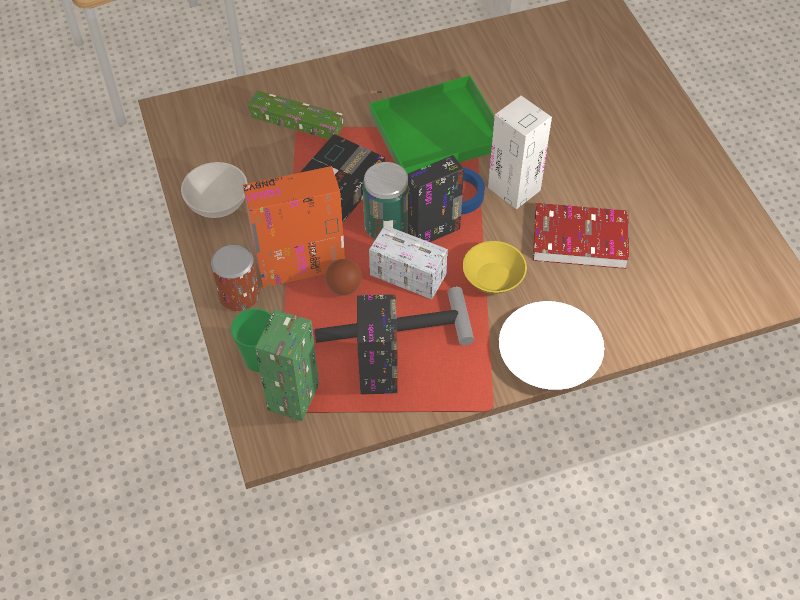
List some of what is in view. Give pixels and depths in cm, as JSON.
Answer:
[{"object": "box", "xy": [377, 344], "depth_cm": 179.4}]

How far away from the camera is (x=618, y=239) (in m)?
2.084

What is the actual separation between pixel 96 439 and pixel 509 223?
117.1 cm

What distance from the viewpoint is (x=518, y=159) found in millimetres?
2054

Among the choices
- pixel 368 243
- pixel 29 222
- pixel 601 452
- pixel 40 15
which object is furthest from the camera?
pixel 40 15

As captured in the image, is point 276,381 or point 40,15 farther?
point 40,15

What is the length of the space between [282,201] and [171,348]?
1.041 m

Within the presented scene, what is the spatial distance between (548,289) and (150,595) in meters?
1.124

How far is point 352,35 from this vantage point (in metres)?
3.464

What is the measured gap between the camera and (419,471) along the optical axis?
261.0 cm

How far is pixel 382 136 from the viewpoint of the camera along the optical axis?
2.262 meters

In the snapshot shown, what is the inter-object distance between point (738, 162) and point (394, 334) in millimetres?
1730

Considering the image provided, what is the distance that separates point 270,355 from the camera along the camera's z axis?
174.4cm

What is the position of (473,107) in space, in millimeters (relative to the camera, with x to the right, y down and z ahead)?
(152, -398, 2311)

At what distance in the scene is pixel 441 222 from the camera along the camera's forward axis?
208.1 cm

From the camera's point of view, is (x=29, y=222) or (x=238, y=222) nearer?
(x=238, y=222)

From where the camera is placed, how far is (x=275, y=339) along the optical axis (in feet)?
5.742

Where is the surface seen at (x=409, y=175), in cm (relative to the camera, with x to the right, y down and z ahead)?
(1.7, -22.1, 198.2)
